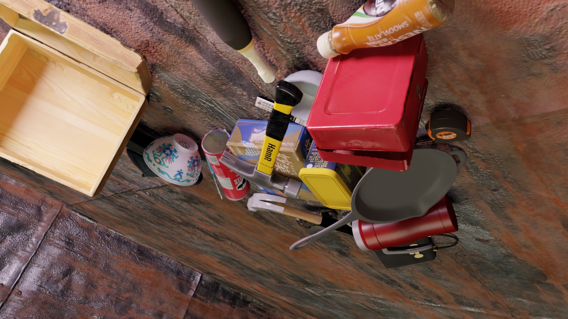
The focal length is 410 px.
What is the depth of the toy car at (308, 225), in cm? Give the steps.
Opposite edges: (295, 220), (337, 215)
Physical span across the view ≈ 11.4 cm
Apparent span = √((337 - 295)² + (220 - 215)²) = 42 px
Depth = focal length × physical span / apparent span = 410 × 11.4 / 42 = 111.3 cm
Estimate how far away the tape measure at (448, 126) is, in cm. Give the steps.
Opposite edges: (426, 126), (471, 126)
Physical span across the view ≈ 6.7 cm
Apparent span = 471 - 426 = 45 px
Depth = focal length × physical span / apparent span = 410 × 6.7 / 45 = 61.0 cm
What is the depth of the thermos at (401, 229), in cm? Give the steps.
Opposite edges: (354, 239), (454, 212)
Physical span across the view ≈ 21.6 cm
Apparent span = √((454 - 354)² + (239 - 212)²) = 104 px
Depth = focal length × physical span / apparent span = 410 × 21.6 / 104 = 85.2 cm
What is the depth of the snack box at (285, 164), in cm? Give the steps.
Opposite edges: (226, 143), (311, 143)
Physical span across the view ≈ 17.9 cm
Apparent span = 311 - 226 = 85 px
Depth = focal length × physical span / apparent span = 410 × 17.9 / 85 = 86.3 cm
